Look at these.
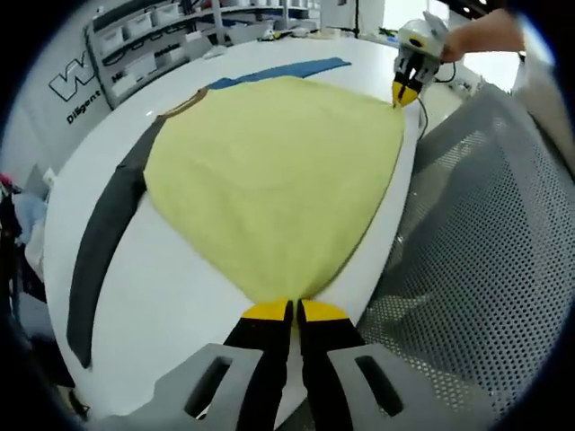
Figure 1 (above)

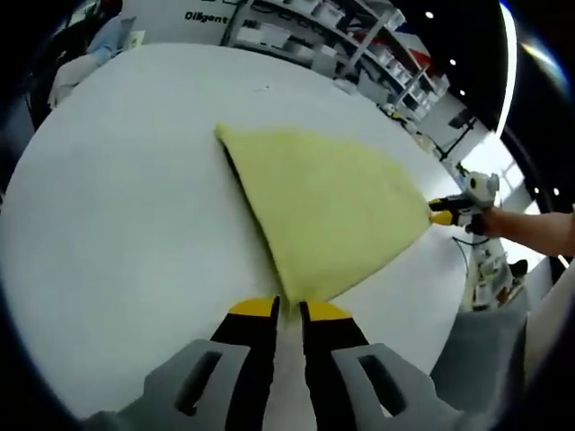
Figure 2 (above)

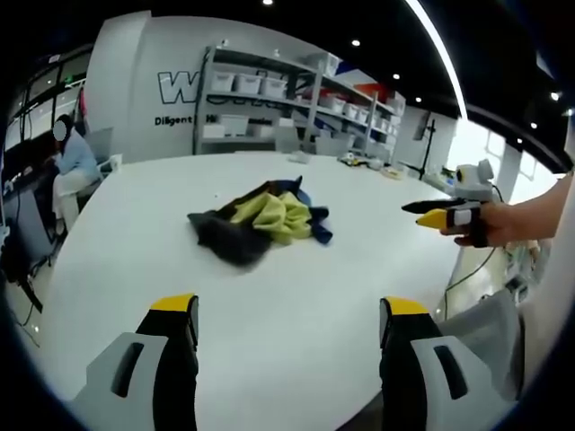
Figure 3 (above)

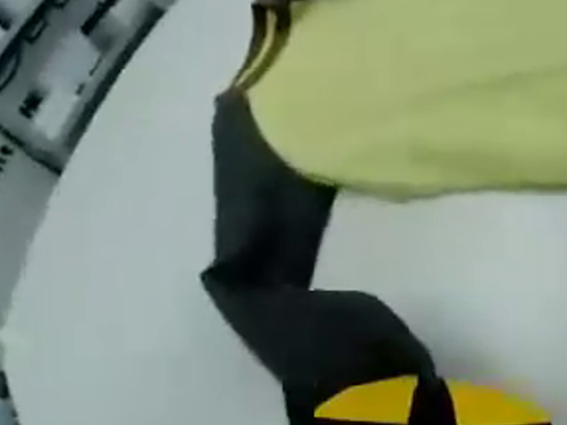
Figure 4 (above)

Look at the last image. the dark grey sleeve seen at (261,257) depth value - 24.9 cm
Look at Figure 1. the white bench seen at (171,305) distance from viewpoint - 12.7 cm
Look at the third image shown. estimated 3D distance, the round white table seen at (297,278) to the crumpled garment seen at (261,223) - 14.0 cm
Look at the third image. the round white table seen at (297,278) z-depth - 31.7 cm
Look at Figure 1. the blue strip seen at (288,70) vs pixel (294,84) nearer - pixel (294,84)
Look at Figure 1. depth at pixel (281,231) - 15.4 cm
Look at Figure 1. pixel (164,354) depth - 10.3 cm
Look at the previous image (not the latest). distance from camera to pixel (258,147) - 262.8 cm
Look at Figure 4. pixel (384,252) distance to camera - 20.6 cm
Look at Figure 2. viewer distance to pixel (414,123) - 111.0 cm
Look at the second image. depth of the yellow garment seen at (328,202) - 20.6 cm
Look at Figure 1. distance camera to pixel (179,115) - 29.0 cm
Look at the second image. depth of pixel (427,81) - 244.4 cm
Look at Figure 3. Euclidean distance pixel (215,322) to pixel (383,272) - 33.5 cm
